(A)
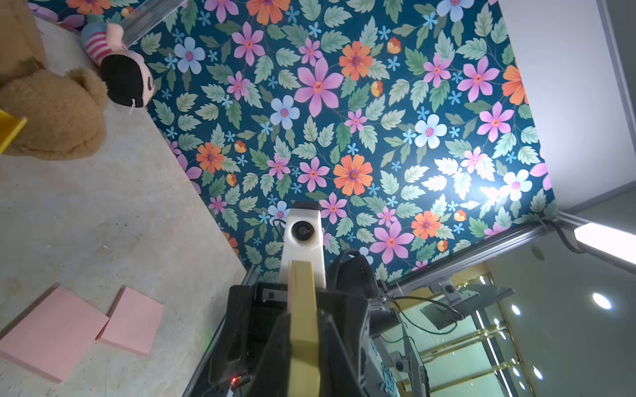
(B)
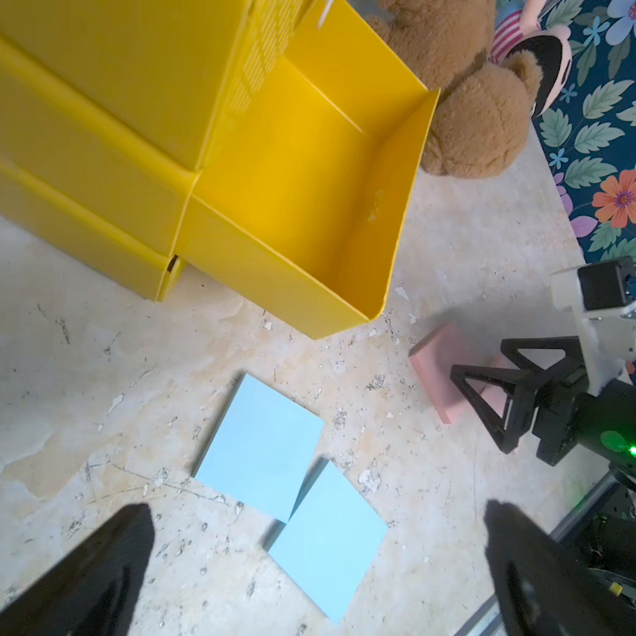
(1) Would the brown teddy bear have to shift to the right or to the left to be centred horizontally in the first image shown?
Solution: right
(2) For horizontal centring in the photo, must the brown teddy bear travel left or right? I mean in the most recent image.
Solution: left
